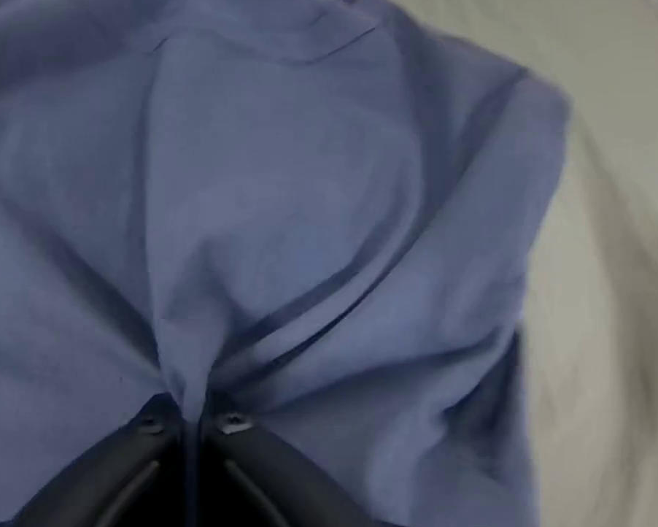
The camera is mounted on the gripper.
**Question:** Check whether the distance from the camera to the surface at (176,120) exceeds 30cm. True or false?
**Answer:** false

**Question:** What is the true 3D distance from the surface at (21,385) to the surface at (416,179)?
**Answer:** 16.0cm

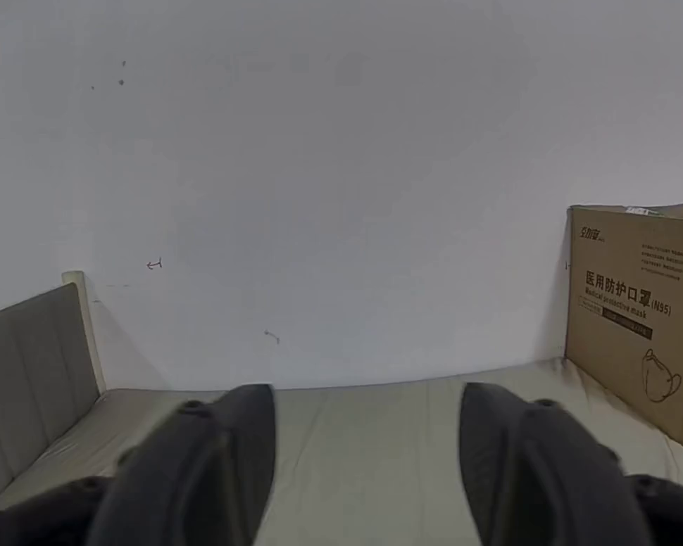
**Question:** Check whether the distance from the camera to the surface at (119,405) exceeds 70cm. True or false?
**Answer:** true

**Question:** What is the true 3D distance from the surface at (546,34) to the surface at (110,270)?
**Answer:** 153.4cm

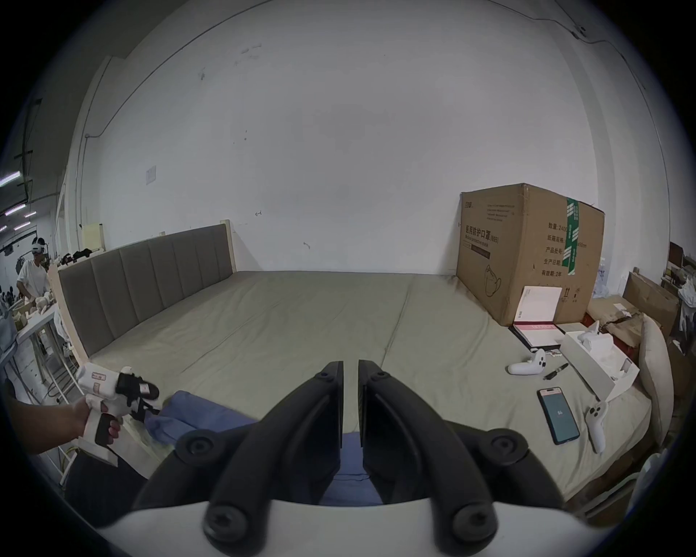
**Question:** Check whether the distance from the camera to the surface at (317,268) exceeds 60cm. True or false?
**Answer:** true

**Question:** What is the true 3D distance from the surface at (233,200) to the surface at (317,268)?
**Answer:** 77.7cm

